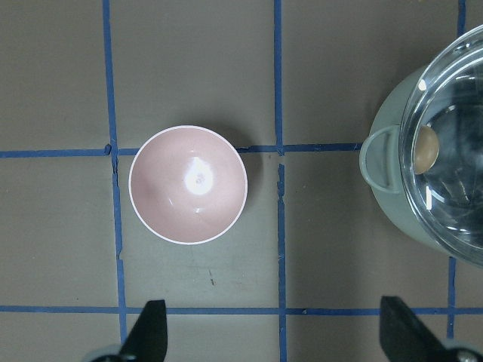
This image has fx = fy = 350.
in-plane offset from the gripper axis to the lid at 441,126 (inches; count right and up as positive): (9.2, 3.8)
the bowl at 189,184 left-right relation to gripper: left
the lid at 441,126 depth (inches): 17.1
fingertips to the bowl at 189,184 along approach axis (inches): 13.4
